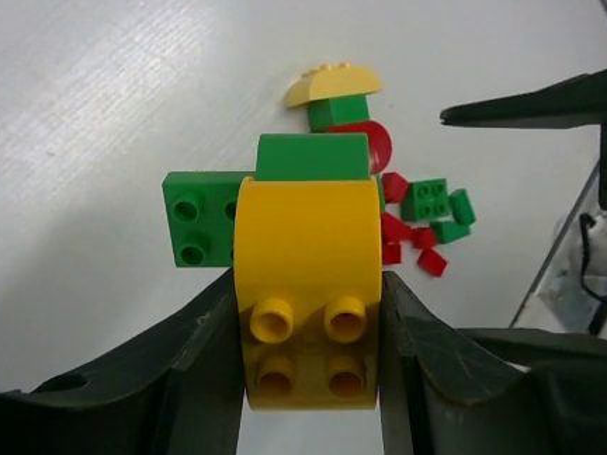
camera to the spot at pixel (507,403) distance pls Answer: 0.040 m
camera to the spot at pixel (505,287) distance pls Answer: 0.508 m
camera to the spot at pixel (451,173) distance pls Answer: 0.469 m
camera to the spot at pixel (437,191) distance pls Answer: 0.431 m
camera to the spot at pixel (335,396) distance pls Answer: 0.130 m
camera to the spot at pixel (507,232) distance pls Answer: 0.509 m
